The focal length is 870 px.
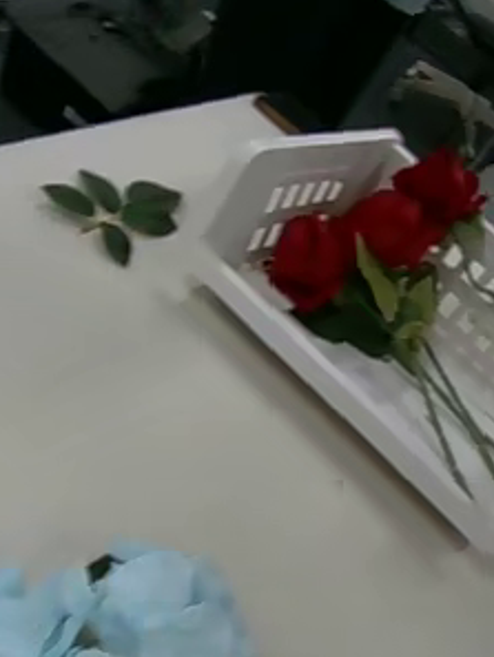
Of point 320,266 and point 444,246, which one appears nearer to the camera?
point 320,266

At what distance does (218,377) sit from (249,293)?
7.7 cm

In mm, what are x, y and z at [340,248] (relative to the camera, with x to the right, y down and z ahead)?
(79, -65, 747)

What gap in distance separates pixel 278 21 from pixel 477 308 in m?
0.742

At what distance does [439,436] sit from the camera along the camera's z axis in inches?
28.13

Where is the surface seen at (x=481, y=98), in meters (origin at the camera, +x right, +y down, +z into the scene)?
(1.008, -0.974, 3.870)

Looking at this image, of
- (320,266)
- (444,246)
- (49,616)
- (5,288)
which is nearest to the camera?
(49,616)

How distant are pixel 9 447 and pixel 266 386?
8.90 inches

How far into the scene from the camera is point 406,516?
2.085 ft

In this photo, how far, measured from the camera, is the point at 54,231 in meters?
0.711

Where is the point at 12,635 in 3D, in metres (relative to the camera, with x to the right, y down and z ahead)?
(-0.097, 0.126, 0.346)

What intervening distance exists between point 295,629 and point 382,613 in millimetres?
72

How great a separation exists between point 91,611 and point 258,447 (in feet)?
0.919

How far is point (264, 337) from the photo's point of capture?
69.1 cm

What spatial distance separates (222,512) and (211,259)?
232mm

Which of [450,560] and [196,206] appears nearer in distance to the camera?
[450,560]

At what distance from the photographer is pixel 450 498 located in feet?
2.026

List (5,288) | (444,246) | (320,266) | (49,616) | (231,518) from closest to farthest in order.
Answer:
(49,616) < (231,518) < (5,288) < (320,266) < (444,246)

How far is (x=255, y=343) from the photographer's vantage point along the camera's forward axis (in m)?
0.720

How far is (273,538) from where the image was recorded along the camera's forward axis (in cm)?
55.7

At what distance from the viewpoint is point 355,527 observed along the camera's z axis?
1.971 ft

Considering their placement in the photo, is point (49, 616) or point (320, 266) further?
point (320, 266)

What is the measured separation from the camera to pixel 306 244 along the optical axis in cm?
74.4
